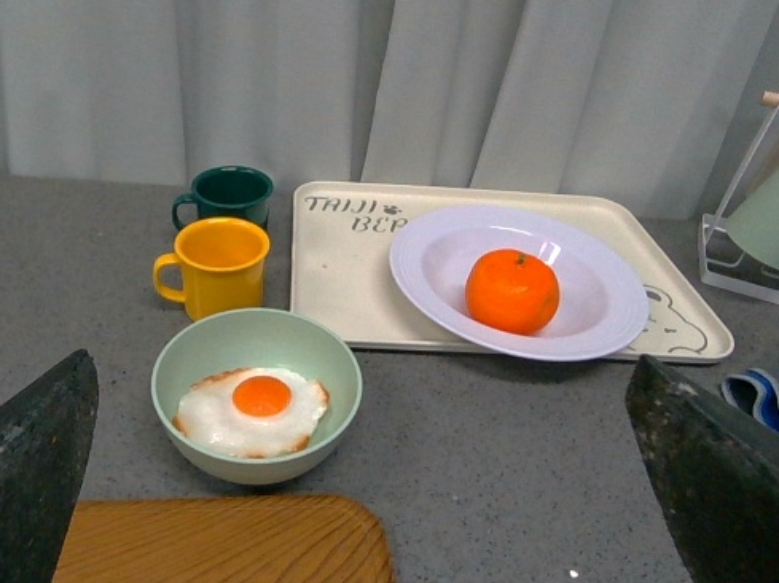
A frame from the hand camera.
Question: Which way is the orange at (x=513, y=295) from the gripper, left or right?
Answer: Right

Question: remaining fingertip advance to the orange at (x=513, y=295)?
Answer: Approximately 13.6 inches

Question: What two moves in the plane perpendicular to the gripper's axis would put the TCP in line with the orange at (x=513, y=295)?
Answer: 6.4 inches right and 8.4 inches down

